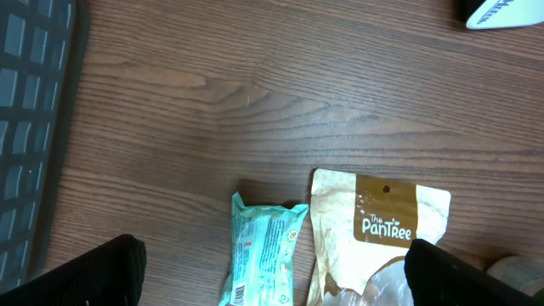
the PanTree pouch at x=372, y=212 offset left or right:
0.10 meters to the right
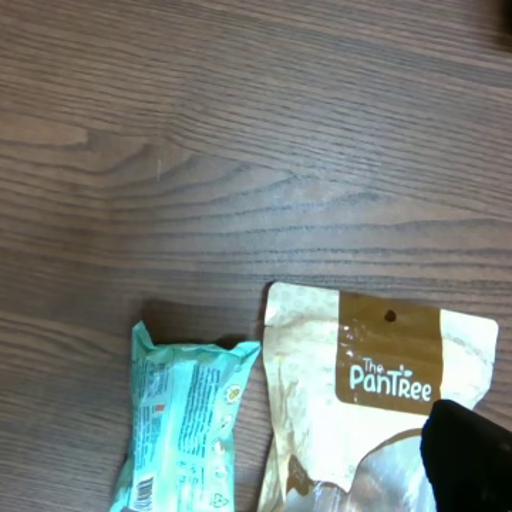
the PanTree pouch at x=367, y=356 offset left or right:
0.10 meters to the right
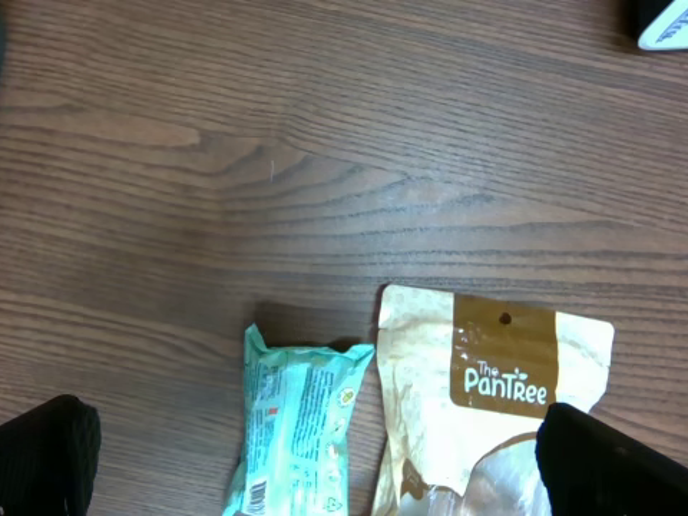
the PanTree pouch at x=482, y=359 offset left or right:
0.10 meters to the right
